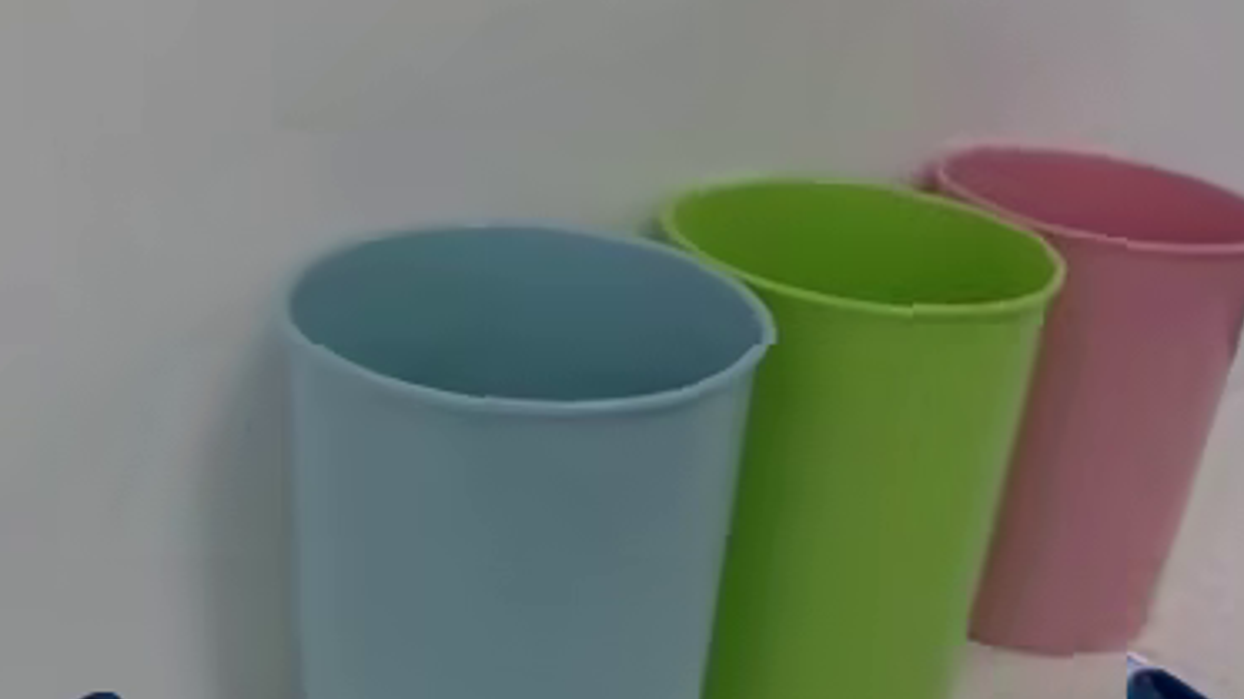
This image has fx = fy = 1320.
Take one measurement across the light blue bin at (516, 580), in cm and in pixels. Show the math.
Real size: about 14.5 cm
Opposite edges: (295, 590), (717, 590)
Size in pixels = 717 - 295 = 422 px
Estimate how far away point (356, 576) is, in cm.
41.5
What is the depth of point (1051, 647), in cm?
66.5
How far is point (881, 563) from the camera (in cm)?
52.4
